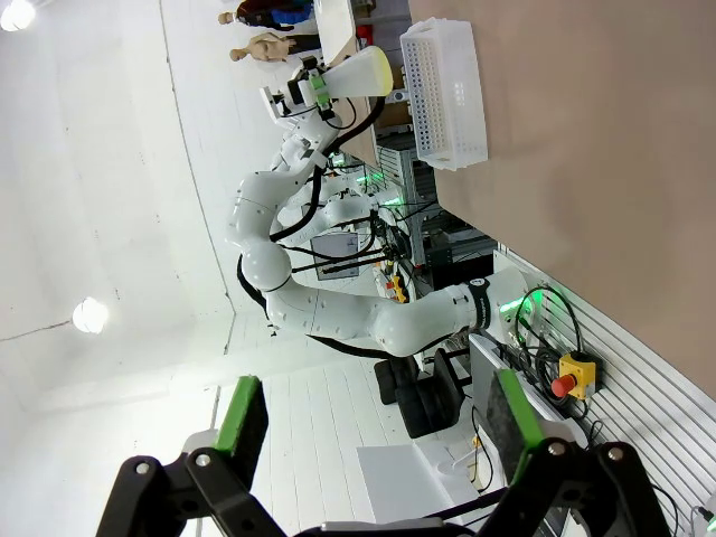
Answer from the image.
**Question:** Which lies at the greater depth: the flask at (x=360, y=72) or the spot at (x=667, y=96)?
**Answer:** the flask at (x=360, y=72)

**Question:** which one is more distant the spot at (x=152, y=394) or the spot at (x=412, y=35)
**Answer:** the spot at (x=152, y=394)

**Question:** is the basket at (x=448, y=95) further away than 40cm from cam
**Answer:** yes

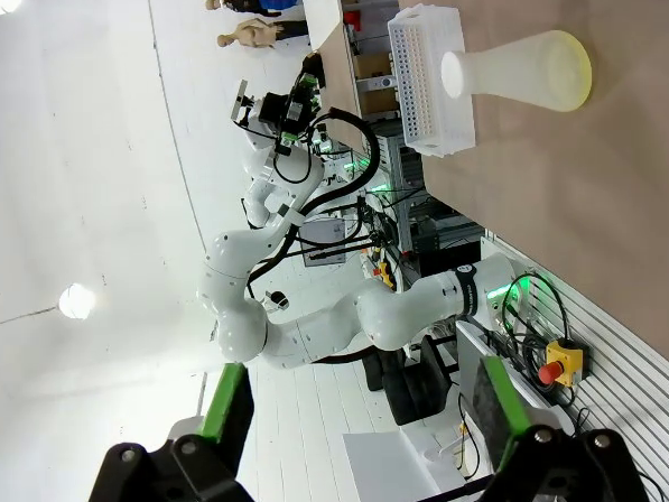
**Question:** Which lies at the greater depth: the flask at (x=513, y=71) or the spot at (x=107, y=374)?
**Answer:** the spot at (x=107, y=374)

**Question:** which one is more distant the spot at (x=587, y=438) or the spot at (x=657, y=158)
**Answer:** the spot at (x=657, y=158)

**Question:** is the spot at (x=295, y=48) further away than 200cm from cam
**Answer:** yes

